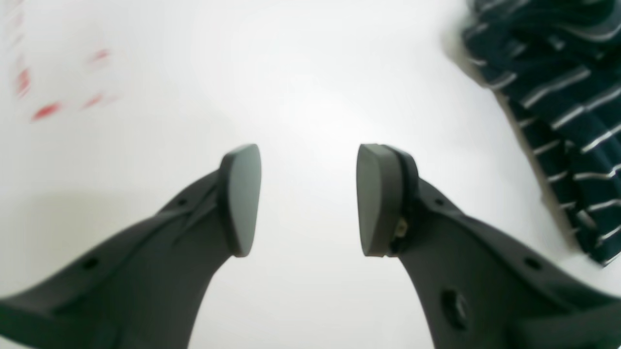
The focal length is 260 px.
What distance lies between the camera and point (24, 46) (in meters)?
0.222

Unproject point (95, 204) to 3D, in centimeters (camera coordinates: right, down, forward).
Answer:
(-18.3, 2.3, 21.7)

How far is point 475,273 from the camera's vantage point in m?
0.062

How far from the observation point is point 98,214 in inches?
8.52

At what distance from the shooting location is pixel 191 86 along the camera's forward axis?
227mm

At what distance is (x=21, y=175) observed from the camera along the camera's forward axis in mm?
215

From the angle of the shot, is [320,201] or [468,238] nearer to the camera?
[468,238]

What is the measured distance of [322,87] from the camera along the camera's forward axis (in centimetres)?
23.4

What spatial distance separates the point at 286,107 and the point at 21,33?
0.789ft

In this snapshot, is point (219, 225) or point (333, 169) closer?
point (219, 225)

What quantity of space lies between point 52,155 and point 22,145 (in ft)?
0.090

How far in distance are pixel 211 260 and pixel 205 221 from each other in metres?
0.016

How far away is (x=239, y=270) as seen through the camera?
221 mm

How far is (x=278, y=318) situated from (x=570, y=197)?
287mm

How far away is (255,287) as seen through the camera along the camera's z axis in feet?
0.725

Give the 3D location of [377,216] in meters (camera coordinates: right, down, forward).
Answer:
(0.020, 0.013, 0.085)
